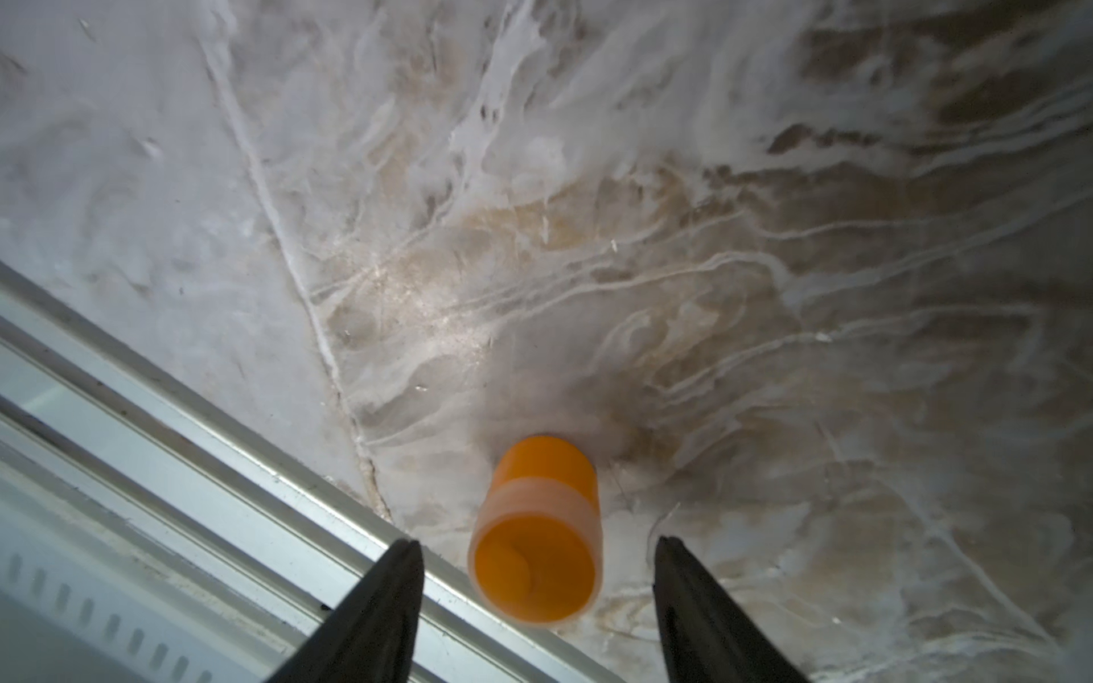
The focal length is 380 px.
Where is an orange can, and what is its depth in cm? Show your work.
Pixel: (537, 542)
Edge pixels: (473, 531), (602, 531)
Apparent size = 602 − 473 = 129 px
Physical size ≈ 3.2 cm
Distance = focal length × physical size / apparent size = 380 × 3.2 / 129 = 9.4 cm
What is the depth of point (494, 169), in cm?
10.3
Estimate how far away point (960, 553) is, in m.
0.115
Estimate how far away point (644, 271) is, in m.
0.106
